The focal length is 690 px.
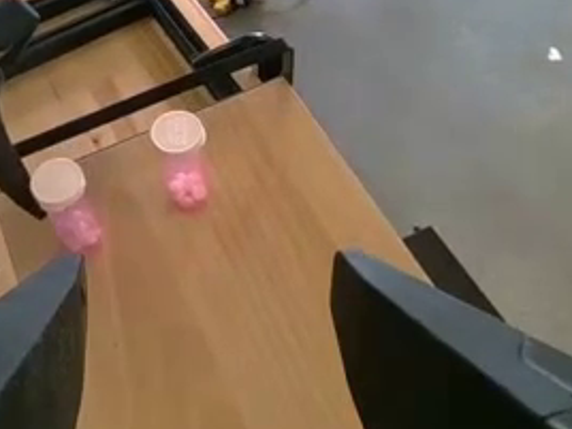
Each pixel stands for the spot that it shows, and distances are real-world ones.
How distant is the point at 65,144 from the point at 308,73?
1.420 m

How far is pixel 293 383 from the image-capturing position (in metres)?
0.341

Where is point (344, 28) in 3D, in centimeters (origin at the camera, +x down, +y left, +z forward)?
(-49.1, -14.9, 185.6)

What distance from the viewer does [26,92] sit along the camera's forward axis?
2.051ft

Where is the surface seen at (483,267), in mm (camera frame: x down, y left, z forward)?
(103, -385, 1502)

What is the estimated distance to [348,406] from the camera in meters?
0.337

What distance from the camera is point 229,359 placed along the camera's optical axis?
1.135 ft

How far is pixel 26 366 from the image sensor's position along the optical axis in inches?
2.67

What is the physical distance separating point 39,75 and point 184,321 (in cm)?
38.6

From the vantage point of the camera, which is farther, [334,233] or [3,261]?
[3,261]

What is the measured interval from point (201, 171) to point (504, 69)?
1.550m

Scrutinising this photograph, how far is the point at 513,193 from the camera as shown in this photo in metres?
1.594

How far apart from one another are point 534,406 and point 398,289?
29mm

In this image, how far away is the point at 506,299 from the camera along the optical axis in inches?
57.78

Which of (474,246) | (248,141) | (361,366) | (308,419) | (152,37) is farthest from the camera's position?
(474,246)

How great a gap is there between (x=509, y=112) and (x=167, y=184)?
1449 millimetres

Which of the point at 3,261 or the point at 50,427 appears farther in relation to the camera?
the point at 3,261

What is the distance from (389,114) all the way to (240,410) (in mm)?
1437

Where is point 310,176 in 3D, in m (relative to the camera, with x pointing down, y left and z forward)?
(-0.022, -0.012, 0.399)

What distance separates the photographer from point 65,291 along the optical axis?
87 millimetres

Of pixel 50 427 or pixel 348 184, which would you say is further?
pixel 348 184

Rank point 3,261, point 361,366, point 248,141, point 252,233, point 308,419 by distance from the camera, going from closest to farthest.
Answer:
1. point 361,366
2. point 308,419
3. point 252,233
4. point 248,141
5. point 3,261

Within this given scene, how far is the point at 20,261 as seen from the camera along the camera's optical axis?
374mm
